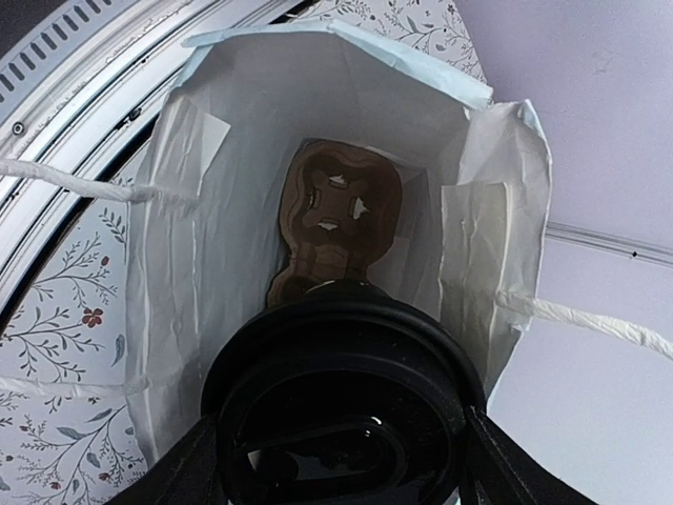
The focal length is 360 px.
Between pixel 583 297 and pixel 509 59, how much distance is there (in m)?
0.532

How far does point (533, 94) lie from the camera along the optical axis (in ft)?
1.867

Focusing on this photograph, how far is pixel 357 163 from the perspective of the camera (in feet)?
0.973

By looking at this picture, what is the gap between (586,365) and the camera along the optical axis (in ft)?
1.926

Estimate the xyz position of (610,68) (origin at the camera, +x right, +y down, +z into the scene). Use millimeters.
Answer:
(449, -299, 419)

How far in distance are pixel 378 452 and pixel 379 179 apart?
25.0cm

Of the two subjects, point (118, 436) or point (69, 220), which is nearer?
point (69, 220)

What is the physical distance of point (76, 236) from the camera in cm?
22.6

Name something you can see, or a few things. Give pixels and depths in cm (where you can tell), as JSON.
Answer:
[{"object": "takeout coffee", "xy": [341, 379], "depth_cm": 8.3}, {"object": "brown carrier", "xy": [335, 215], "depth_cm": 31.0}, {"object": "white bag", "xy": [210, 211]}]

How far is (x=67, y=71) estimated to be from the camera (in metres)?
0.191

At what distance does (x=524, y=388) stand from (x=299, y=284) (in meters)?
0.591

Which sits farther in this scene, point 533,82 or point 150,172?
point 533,82

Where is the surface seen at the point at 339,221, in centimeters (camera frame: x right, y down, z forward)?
(0.1, -2.5, 31.1)

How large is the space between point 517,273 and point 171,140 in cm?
12.4

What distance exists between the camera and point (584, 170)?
62.0cm

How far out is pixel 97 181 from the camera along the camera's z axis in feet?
0.752

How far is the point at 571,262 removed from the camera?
2.434 feet

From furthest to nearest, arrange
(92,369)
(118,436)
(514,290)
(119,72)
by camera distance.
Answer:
(118,436)
(92,369)
(119,72)
(514,290)
